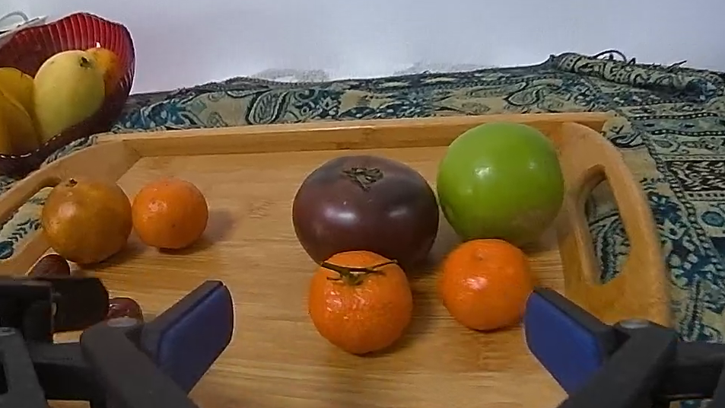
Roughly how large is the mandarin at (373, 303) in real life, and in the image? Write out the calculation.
Real size ~ 4.0 cm
Edges: (306, 303), (412, 303)
Apparent size = 412 - 306 = 106 px
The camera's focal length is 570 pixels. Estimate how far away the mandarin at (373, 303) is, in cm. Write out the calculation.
Depth = focal length * real size / apparent size = 570 * 4.0 / 106 = 21.5 cm
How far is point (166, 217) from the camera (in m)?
0.28
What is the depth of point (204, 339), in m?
0.11
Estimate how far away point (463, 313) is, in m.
0.21
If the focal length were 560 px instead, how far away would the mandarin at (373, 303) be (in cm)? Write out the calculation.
Depth = focal length * real size / apparent size = 560 * 4.0 / 106 = 21.1 cm
